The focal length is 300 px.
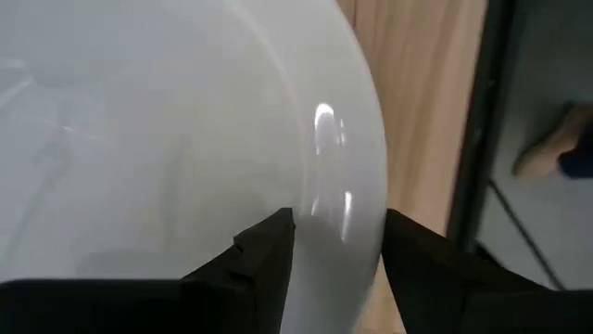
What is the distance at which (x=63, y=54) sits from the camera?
0.442 ft

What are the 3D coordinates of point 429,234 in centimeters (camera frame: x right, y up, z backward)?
(3.6, -1.8, -8.2)

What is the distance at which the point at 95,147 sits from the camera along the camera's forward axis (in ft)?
0.473

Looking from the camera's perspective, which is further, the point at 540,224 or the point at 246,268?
the point at 540,224

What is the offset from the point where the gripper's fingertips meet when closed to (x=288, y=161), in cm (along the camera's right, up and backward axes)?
(-1.5, 2.3, -2.7)

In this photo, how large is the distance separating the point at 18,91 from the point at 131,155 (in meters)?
0.060

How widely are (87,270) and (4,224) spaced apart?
0.043 m

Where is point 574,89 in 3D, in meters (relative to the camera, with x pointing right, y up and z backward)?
(0.697, 0.203, -0.751)

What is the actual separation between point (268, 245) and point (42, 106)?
5.67 inches

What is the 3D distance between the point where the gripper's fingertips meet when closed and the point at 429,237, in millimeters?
39

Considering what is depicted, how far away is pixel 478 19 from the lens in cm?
13.7

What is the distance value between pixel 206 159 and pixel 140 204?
0.136 ft

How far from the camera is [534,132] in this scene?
786mm

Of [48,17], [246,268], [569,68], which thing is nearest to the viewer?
[246,268]

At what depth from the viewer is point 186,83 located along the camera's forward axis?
13.6 centimetres

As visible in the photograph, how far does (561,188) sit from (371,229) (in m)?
0.965

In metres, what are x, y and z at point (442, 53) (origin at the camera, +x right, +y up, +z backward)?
(0.069, 0.056, -0.143)

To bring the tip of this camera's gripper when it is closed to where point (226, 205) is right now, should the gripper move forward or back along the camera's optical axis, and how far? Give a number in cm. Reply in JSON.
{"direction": "forward", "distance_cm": 3.2}

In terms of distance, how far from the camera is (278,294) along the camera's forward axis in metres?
0.079

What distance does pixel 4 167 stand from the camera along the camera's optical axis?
0.469ft

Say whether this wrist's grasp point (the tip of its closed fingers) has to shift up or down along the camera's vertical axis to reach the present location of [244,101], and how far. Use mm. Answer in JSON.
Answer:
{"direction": "up", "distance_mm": 50}

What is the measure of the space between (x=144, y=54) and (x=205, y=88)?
0.031 metres

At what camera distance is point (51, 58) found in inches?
5.34

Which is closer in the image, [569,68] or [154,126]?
[154,126]

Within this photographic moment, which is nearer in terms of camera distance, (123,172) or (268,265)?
(268,265)

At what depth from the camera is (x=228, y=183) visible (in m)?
0.140

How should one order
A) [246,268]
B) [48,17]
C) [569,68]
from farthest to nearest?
[569,68] > [48,17] > [246,268]
